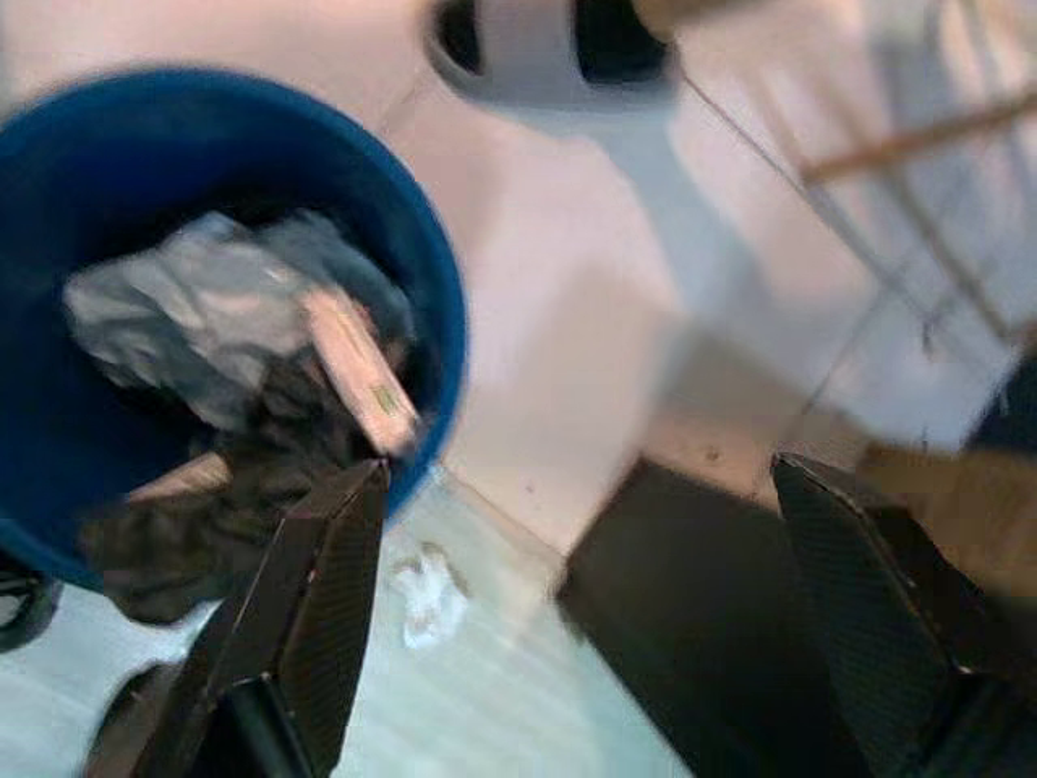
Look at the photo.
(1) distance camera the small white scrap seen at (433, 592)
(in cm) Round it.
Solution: Around 65 centimeters
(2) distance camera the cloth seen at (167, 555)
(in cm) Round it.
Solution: Around 37 centimeters
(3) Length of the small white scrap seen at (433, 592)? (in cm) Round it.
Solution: Around 10 centimeters
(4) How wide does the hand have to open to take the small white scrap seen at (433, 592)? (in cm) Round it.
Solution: Around 6 centimeters
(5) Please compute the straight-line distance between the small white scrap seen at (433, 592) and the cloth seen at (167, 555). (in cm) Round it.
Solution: Around 32 centimeters
